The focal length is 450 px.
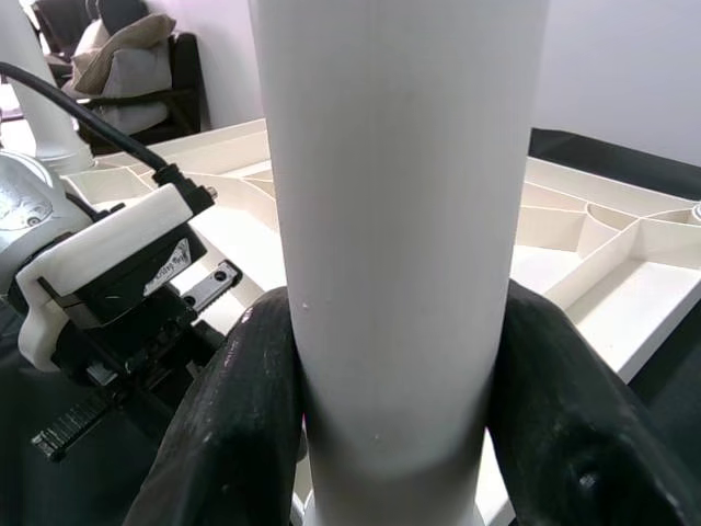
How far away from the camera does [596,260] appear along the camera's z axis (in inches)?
10.81

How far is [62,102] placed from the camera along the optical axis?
0.188 m

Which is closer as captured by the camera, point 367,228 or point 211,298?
point 367,228

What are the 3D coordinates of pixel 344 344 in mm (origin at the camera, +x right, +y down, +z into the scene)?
(-1, 12, 62)

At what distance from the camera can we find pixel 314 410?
0.071m

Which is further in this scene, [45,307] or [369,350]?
[45,307]

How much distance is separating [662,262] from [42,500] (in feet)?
1.187

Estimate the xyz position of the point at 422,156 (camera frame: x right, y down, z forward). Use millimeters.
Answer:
(9, -13, 53)

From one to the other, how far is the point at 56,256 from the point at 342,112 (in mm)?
123

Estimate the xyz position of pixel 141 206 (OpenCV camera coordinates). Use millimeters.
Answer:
(-72, -19, 150)

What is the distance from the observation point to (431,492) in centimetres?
7.2

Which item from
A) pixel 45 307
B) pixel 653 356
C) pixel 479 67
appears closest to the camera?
pixel 479 67

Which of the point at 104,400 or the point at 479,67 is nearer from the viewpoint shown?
the point at 479,67

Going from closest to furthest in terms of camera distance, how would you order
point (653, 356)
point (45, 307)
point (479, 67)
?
point (479, 67) → point (45, 307) → point (653, 356)

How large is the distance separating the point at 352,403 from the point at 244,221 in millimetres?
333

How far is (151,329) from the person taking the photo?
18.9cm

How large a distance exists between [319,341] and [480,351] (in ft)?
0.077

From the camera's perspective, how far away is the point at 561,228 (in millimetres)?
310

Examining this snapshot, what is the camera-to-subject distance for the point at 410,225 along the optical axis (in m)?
0.055

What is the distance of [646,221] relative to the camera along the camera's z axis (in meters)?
0.289

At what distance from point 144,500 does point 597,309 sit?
258mm

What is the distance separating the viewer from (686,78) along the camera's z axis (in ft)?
1.405

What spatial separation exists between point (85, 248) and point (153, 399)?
3.27 inches
